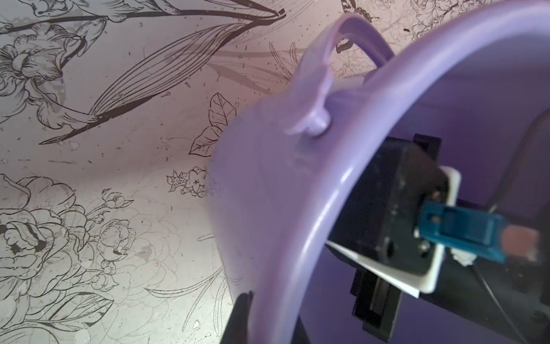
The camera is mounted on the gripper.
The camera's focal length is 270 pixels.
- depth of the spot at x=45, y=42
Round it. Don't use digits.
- Twenty-two centimetres.
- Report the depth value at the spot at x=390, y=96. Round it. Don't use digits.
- Six centimetres.
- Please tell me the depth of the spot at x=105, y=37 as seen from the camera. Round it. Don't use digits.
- Twenty-four centimetres.
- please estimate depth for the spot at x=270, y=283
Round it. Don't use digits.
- Six centimetres.
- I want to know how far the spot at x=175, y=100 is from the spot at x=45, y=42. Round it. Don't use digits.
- Eleven centimetres.
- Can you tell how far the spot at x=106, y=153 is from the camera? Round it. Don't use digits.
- Twenty-three centimetres.
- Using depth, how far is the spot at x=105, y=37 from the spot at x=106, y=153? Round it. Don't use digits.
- Ten centimetres.
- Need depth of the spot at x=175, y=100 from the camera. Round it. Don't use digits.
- Twenty-six centimetres.
